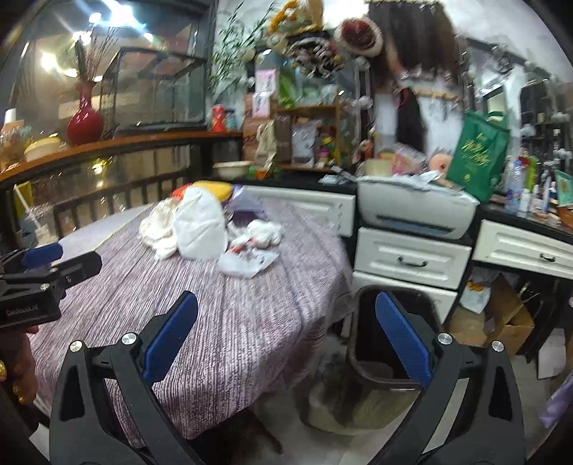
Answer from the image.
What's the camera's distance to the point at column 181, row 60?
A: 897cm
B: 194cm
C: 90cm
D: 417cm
C: 90cm
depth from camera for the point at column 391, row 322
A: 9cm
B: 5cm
A: 9cm
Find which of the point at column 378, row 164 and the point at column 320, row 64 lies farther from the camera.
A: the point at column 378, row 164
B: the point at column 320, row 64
B: the point at column 320, row 64
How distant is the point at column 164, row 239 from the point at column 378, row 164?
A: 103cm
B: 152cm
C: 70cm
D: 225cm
C: 70cm
